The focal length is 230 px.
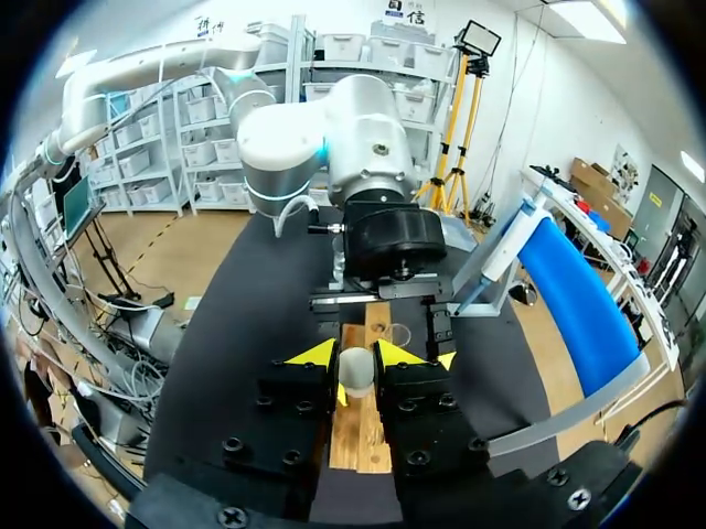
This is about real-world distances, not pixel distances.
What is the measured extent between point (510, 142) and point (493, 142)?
0.239 meters

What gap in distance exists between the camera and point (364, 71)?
60.69 inches

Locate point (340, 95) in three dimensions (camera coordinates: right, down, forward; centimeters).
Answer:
(-2.1, -19.8, 23.4)

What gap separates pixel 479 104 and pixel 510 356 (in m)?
2.362

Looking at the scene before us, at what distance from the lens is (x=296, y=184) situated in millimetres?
282

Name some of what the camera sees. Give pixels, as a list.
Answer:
- small white stopper [355,374]

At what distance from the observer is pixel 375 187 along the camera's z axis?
206mm

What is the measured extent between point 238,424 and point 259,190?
1.107 ft

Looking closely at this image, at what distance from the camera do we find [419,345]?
1.246 feet

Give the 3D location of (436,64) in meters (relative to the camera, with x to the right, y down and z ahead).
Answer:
(0.560, -1.378, 1.163)

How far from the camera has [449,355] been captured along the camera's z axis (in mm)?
195

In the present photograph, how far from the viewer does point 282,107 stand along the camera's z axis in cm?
22.2

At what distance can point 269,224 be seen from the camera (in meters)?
0.632

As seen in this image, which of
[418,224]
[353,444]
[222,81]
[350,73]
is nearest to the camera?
[418,224]

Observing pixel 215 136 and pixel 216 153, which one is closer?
pixel 216 153

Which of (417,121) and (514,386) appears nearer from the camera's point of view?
(514,386)

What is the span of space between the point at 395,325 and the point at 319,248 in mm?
268

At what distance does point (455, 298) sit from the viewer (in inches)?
18.59
